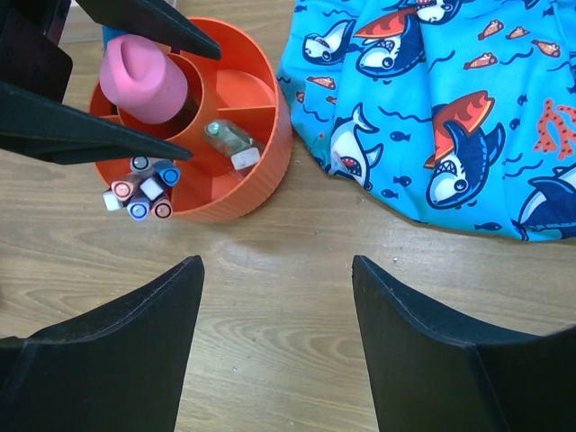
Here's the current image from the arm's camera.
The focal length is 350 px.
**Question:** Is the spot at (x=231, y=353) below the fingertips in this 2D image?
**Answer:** Yes.

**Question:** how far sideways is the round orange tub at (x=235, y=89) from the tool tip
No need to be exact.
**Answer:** To line the gripper up with the round orange tub, it needs to move 43 mm left.

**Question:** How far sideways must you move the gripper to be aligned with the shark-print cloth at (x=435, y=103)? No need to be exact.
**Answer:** Taken left-right from the claw, the shark-print cloth is located 112 mm right.

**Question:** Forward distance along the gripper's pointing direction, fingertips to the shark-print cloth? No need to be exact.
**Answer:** Looking down the gripper's axis, the fingertips are behind the shark-print cloth by 147 mm.

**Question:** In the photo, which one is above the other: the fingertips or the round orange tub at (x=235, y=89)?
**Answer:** In the photo, the round orange tub at (x=235, y=89) is above the fingertips.

